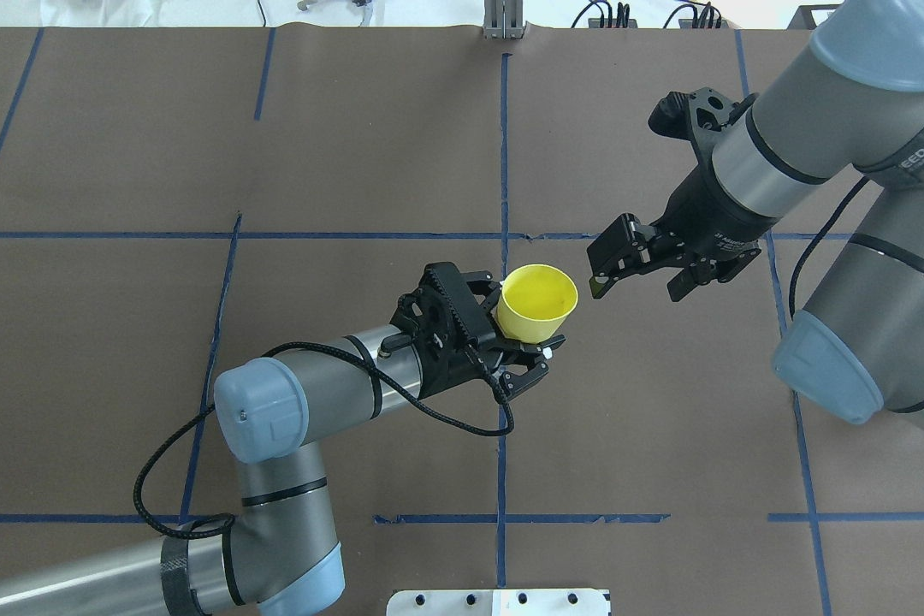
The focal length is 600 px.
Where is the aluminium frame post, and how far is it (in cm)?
(502, 19), 99.1 cm
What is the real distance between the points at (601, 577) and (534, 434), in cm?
19.1
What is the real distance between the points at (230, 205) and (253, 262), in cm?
10.3
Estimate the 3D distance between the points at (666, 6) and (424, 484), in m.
1.016
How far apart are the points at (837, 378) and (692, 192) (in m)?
0.170
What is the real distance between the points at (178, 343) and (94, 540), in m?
0.260
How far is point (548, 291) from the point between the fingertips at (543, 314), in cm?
2.7
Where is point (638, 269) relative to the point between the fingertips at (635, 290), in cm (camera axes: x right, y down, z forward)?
-1.2, -1.6, -7.5
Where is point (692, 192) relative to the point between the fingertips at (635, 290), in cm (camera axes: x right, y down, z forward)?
1.8, -7.2, -13.3
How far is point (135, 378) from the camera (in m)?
0.817
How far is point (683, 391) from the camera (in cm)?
81.7
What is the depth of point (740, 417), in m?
0.801
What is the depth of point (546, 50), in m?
1.024
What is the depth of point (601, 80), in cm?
100.1
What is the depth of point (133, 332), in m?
0.834
